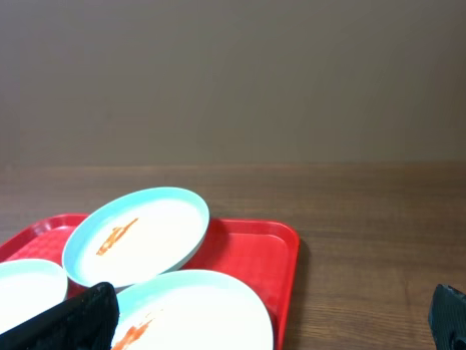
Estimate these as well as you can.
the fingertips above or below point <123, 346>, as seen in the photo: above
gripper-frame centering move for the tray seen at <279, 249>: right by 0.5 cm / down by 17.6 cm
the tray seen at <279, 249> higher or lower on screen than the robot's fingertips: higher
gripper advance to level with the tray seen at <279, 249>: 26.1 cm
